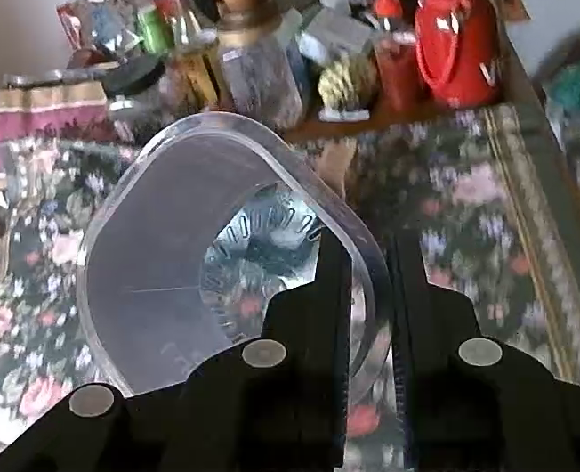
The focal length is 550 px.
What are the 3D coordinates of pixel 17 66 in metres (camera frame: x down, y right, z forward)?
(-0.340, -0.620, 1.078)

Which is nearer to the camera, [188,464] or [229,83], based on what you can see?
[188,464]

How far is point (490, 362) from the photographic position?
77 millimetres

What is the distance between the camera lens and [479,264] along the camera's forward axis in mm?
478

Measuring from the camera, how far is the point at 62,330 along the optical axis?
1.916ft

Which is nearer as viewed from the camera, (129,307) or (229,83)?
(129,307)

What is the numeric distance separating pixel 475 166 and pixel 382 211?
4.50 inches

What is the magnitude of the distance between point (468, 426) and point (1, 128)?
89.0 cm

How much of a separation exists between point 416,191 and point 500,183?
0.089 metres

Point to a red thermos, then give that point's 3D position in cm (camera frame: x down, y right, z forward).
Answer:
(451,38), at (-21.6, 17.9, 56.2)

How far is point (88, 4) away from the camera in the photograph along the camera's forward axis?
3.093 ft

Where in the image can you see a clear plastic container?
[196,244]

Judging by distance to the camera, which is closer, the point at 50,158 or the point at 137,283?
the point at 137,283

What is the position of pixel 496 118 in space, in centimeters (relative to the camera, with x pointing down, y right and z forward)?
(-13.2, 24.0, 59.5)

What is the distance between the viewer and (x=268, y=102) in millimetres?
726

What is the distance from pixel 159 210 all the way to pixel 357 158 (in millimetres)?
521

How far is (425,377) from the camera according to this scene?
0.261 feet

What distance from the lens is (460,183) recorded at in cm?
55.8

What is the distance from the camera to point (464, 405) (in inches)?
2.96
